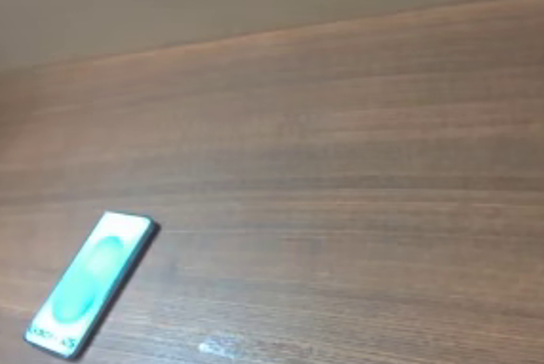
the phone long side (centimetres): 14.1
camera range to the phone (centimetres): 54.1
